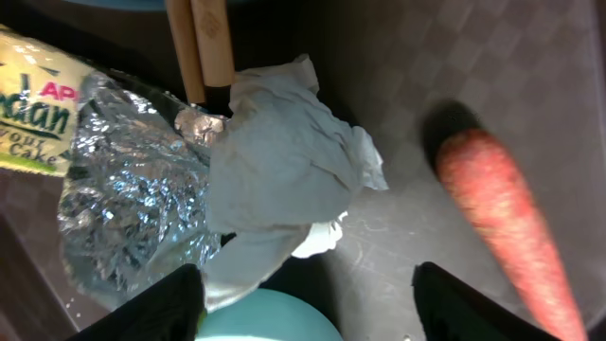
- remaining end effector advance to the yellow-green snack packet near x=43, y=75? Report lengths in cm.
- 4.8 centimetres from the fingertips.
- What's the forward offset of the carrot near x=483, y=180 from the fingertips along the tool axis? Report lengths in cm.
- Close to 3.1 centimetres.
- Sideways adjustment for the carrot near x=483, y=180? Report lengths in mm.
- Close to 68 millimetres right.
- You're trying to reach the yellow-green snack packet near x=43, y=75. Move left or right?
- Left, that's it.
